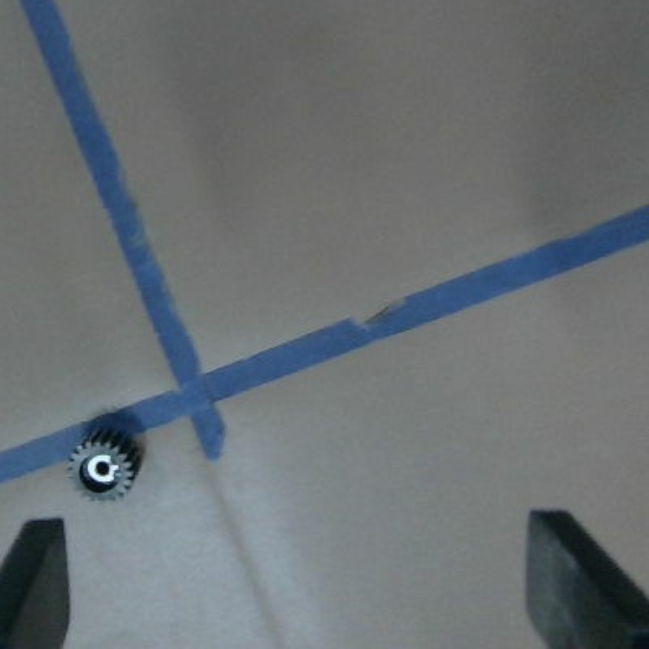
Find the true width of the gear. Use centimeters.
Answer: Something like 2.7 cm.
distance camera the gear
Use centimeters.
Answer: The gear sits about 27.5 cm away.
